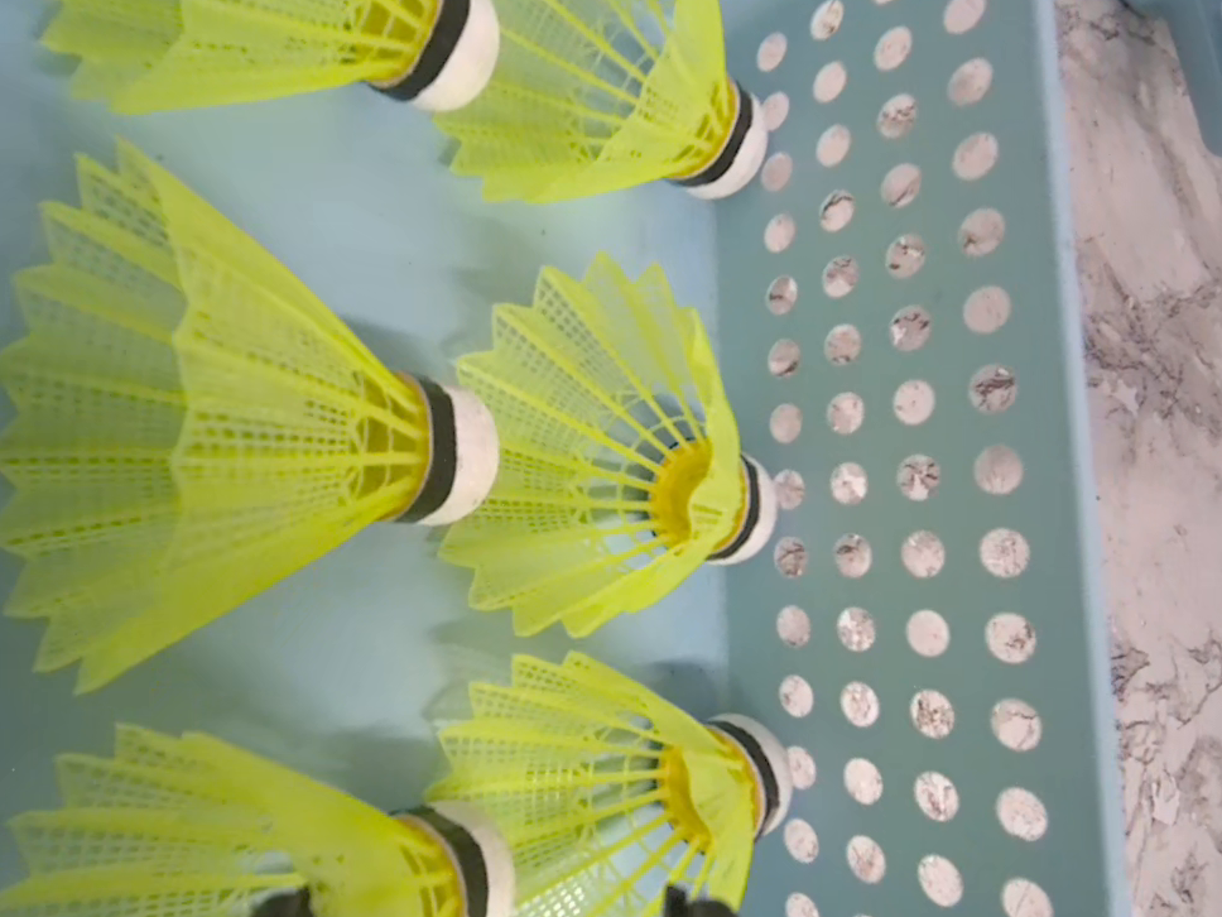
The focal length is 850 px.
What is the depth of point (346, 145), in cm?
17.0
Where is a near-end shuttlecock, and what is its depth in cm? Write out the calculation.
Pixel: (630, 495)
Edges: (513, 305), (644, 606)
Apparent span = √((644 − 513)² + (606 − 305)²) = 328 px
Physical span ≈ 6.2 cm
Distance = focal length × physical span ÷ apparent span = 850 × 6.2 ÷ 328 = 16.1 cm
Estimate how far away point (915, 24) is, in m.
0.18
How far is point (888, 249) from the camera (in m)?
0.18
